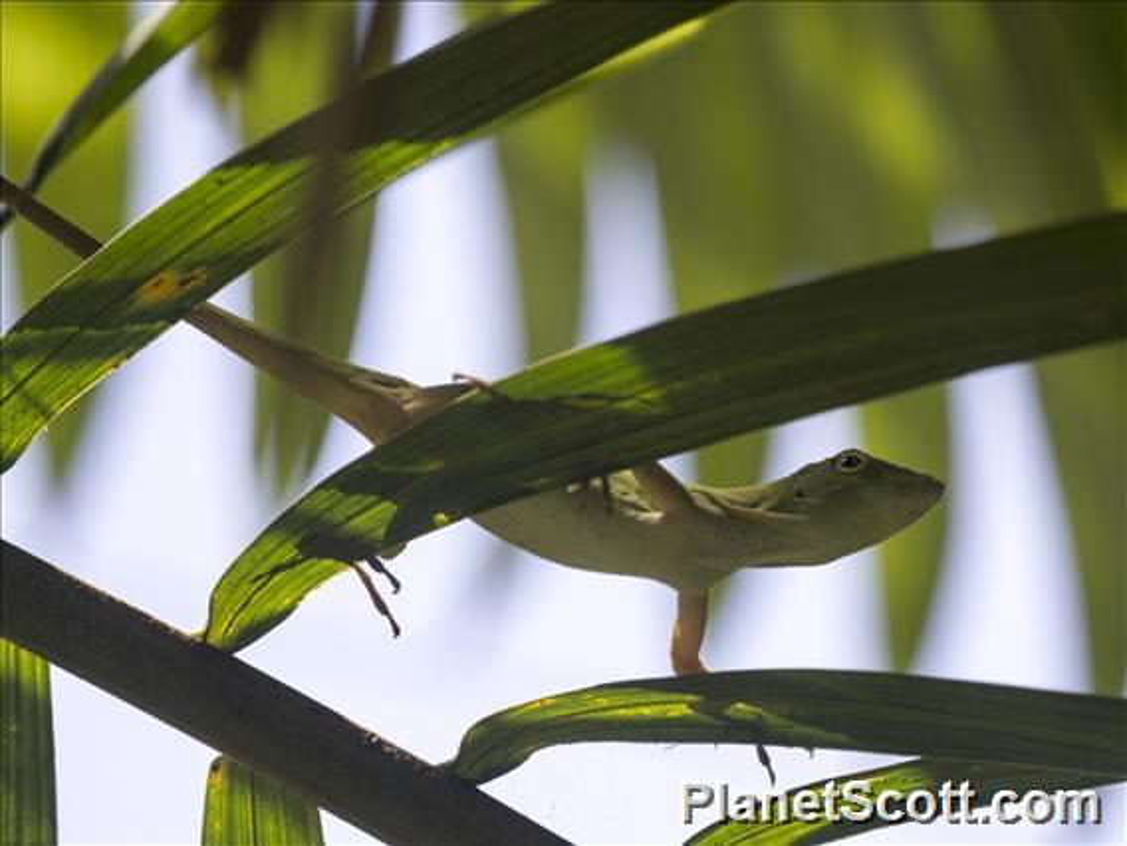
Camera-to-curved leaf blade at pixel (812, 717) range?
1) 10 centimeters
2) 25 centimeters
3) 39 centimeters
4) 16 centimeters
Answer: 2
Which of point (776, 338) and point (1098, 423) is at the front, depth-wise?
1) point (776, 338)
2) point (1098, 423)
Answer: 1
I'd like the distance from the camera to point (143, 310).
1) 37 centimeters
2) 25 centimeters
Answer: 2
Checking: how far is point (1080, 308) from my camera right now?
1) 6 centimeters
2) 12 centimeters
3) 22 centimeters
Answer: 3
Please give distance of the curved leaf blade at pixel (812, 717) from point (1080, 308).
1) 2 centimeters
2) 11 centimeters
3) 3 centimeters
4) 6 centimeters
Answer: 4
